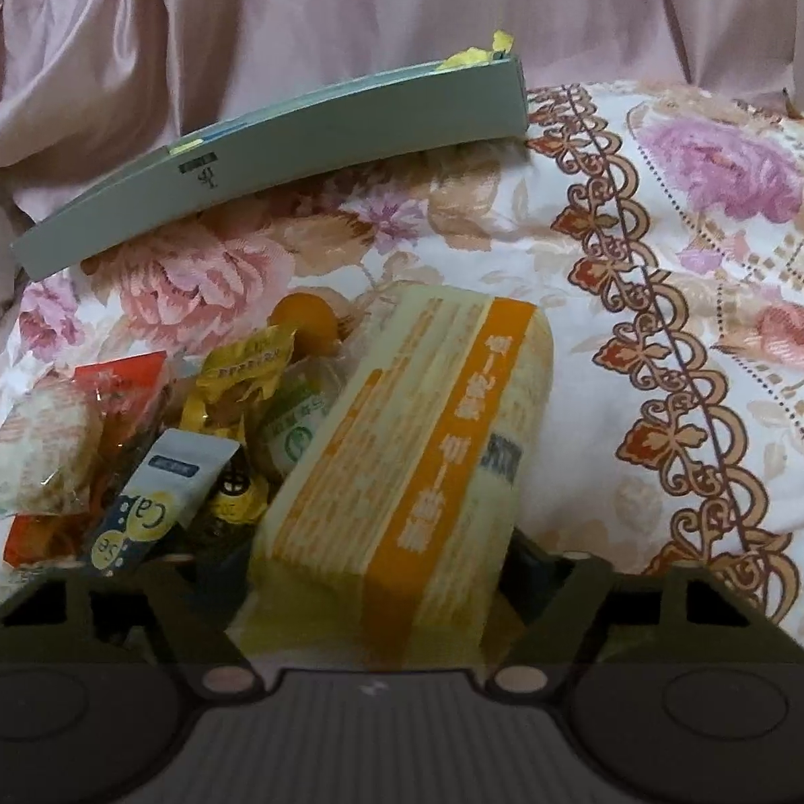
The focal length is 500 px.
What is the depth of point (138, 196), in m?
0.228
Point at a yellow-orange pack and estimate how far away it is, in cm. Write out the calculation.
Position in the image: (410, 459)
Edge pixels: (302, 458), (519, 513)
Size in the image = √((519 - 302)² + (513 - 458)²) = 224 px
Actual size ≈ 5.4 cm
Distance = focal length × actual size / size in the image = 500 × 5.4 / 224 = 12.1 cm
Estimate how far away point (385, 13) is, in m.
0.397
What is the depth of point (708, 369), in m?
0.153
